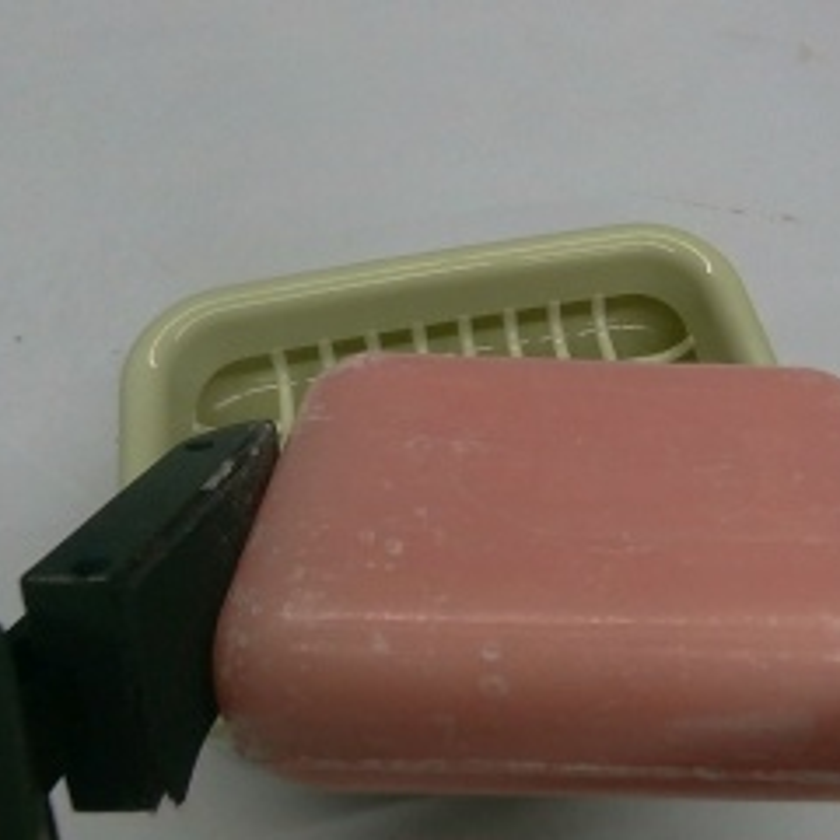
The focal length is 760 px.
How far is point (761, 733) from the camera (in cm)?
6.7
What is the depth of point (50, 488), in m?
0.162
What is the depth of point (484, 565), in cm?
7.3
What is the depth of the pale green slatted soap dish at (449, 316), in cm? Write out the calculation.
Physical size: about 12.0 cm
Edge pixels: (121, 398), (736, 279)
Size in pixels = sqrt((736 - 121)^2 + (398 - 279)^2) = 626 px
Depth = focal length * physical size / size in pixels = 760 * 12.0 / 626 = 14.6 cm
